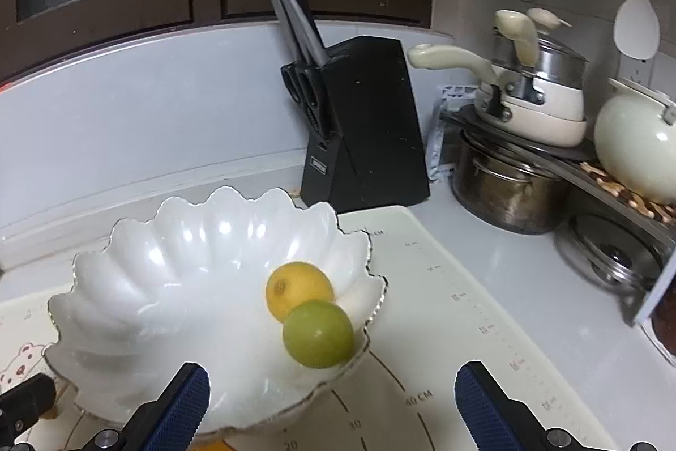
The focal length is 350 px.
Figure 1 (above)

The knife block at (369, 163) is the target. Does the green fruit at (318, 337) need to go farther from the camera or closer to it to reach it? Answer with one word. Farther.
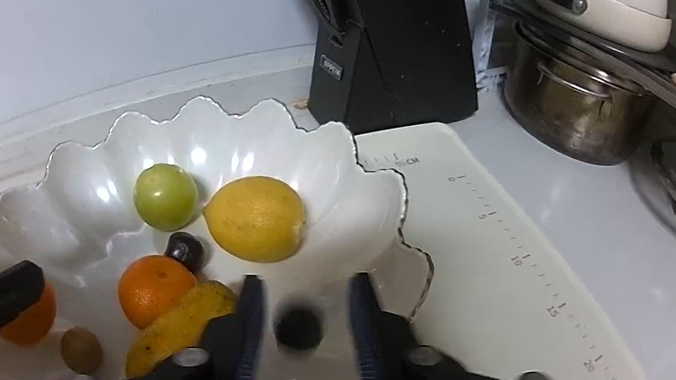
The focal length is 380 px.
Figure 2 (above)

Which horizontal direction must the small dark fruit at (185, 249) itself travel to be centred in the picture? Right.
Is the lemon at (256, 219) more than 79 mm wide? No.
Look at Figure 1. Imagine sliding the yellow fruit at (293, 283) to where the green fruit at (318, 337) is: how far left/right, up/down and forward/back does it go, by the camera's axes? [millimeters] Right: 22 mm, down: 32 mm and back: 53 mm.
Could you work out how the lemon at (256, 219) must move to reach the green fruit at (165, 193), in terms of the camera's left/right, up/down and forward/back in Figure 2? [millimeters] Left: 69 mm, up: 14 mm and forward: 32 mm.
